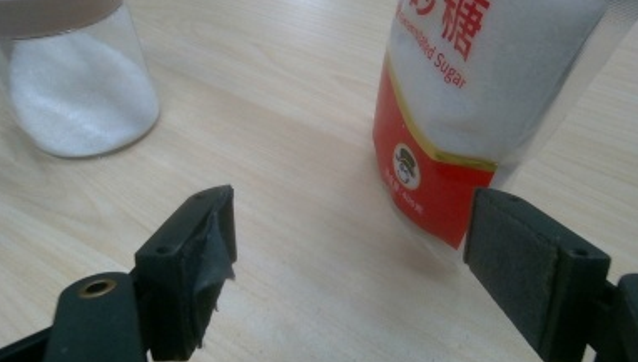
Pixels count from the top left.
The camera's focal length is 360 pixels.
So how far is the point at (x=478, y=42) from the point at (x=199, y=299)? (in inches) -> About 4.3 inches.
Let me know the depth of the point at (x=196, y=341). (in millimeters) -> About 71 millimeters.
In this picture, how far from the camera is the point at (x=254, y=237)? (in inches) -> About 7.2 inches.
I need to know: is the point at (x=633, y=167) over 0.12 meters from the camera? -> Yep.
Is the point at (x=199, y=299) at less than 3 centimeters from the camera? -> Nope.
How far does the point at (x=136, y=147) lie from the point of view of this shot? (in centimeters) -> About 22.4 centimeters.
